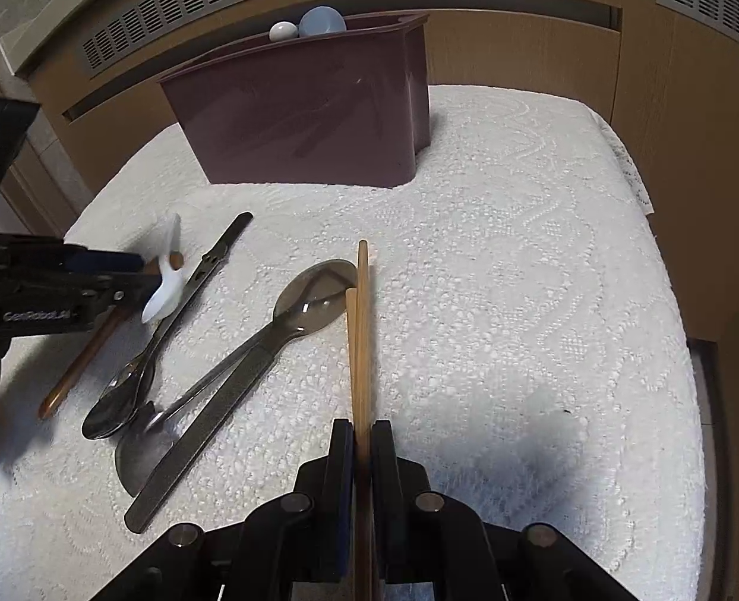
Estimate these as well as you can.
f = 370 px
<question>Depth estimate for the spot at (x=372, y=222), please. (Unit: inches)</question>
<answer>8.2 in</answer>
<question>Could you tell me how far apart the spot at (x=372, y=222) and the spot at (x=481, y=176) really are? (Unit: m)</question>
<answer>0.083 m</answer>
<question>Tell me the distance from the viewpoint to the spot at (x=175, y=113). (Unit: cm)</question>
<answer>22.7 cm</answer>
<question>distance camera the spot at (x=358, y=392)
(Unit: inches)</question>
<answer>5.4 in</answer>
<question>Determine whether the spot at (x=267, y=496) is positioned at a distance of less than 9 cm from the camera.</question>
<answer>no</answer>
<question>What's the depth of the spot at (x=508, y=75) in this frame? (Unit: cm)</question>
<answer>33.2 cm</answer>
